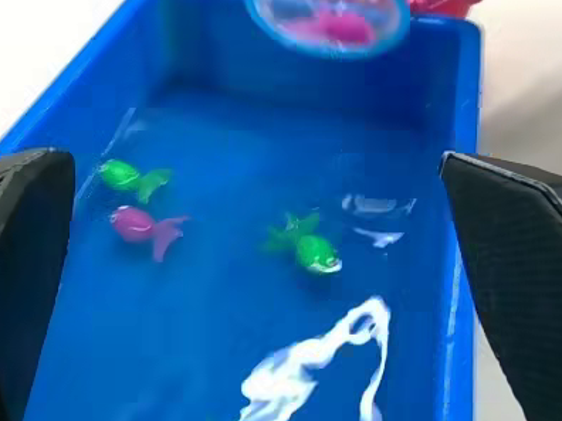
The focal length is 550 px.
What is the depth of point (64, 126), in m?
0.255
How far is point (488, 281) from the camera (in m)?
0.082
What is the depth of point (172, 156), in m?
0.299
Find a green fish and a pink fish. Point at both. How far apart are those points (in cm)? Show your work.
Green fish: at (117, 173), depth ≈ 28.2 cm
Pink fish: at (132, 223), depth ≈ 25.9 cm
Gap in the image plane ≈ 2.7 cm
Depth gap = 28.2 - 25.9 = 2.3 cm
Straight-line distance = √(gap in the image plane² + depth gap²) = √(2.7² + 2.3²) = 3.5 cm
